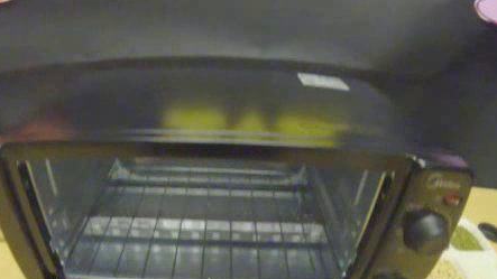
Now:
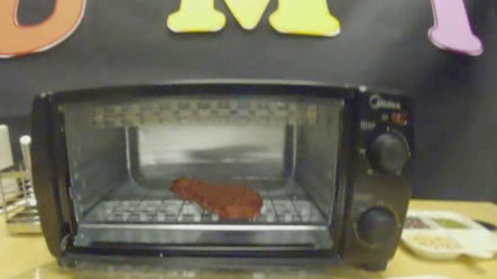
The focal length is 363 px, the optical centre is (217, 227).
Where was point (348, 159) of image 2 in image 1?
[380, 236]
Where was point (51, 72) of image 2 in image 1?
[19, 23]
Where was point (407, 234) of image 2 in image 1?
hidden
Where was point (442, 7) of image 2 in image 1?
out of view
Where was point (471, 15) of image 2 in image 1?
out of view
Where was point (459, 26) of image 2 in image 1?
out of view
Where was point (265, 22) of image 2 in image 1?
out of view
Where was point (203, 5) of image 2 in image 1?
out of view
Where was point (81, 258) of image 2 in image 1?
out of view
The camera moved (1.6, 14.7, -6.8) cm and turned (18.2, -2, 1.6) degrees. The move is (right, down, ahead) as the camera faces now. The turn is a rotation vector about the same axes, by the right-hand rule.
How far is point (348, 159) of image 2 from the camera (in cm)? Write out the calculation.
Match in image 1: (380, 236)
Lens distortion: too large to triangulate
Depth by eye: about 29.7 cm
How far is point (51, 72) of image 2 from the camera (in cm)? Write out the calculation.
Match in image 1: (19, 23)
Lens distortion: too large to triangulate
Depth by eye: about 63.6 cm
